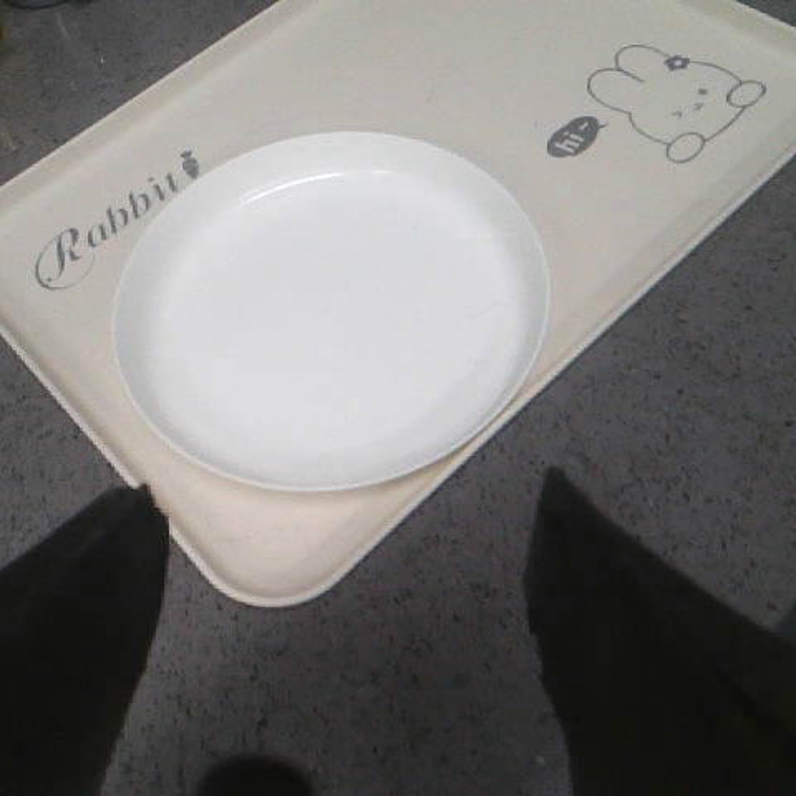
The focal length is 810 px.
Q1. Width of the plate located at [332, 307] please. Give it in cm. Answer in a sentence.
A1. The real-world width of the plate located at [332, 307] is close to 18.1 cm.

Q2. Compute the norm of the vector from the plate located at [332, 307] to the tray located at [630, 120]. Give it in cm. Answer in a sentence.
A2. The straight-line distance between the plate located at [332, 307] and the tray located at [630, 120] is 17.6 cm.

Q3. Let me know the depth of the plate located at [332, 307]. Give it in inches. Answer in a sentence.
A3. The plate located at [332, 307] has a depth from the camera of 14.0 in.

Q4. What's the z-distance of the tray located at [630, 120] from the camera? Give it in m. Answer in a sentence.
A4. The estimated depth of the tray located at [630, 120] from the camera is 0.396 m.

